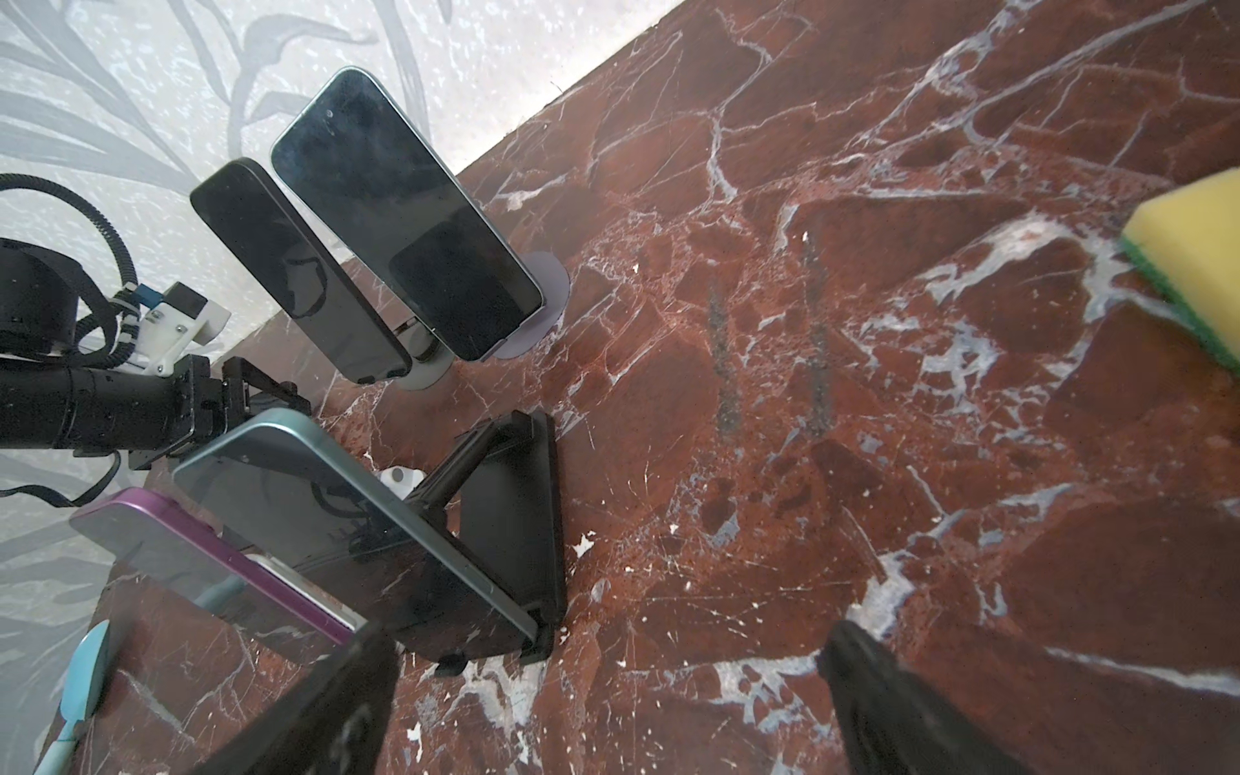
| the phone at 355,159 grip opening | 7.0 cm |
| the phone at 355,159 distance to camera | 22.6 cm |
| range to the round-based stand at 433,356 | 36.7 cm |
